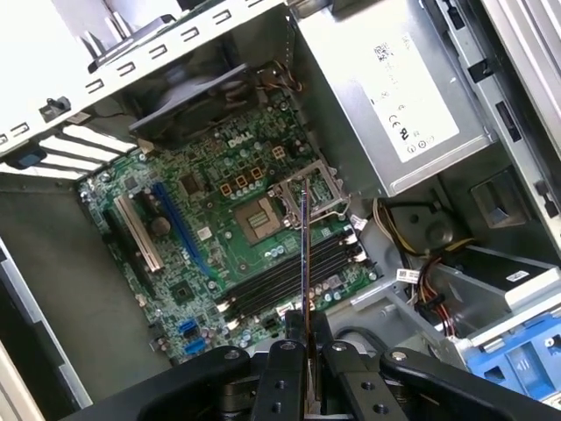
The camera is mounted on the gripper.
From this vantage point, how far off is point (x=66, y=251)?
31.3 cm

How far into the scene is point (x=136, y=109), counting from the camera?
23.1 cm

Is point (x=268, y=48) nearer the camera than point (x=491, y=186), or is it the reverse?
Point (x=491, y=186)

